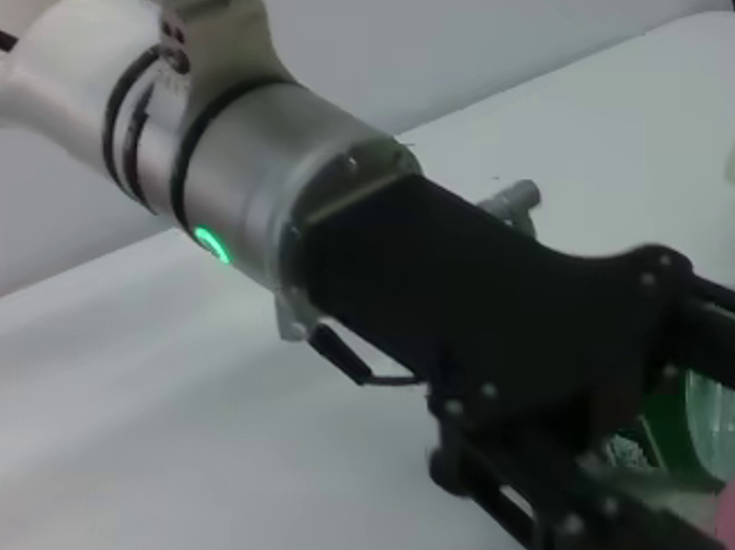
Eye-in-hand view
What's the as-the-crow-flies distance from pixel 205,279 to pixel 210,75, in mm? approx. 357 millimetres
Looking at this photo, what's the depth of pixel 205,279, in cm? approx. 74.3 centimetres
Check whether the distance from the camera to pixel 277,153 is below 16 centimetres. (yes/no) no
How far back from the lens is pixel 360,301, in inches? approx. 14.1 inches
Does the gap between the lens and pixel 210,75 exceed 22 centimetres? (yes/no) yes
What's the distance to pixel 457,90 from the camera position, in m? approx. 0.885 metres
